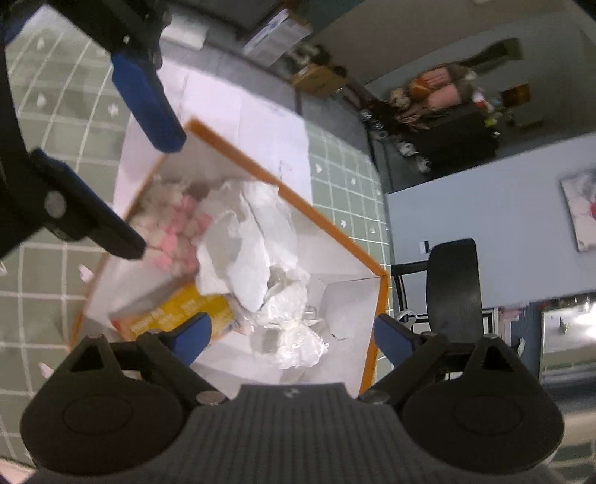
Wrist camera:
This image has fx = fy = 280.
**Estimate the real-world distance between point 154,338 and point 501,293. In mm, please. Number only.**
1766

**Do you think point 216,198 or point 501,293 is closer to the camera?**
point 216,198

**I'd like to know how much farther point 468,275 is than point 454,384 from where the camera is. In mm, please. Number only.**
678

**What's the z-distance of point 462,447 from the camera? In mm, please. Number only.**
36

**please estimate depth for point 154,338
In mm, please. Number only.**
81

**Estimate the distance between the camera and point 445,134. In mm, please. Number only.**
2347

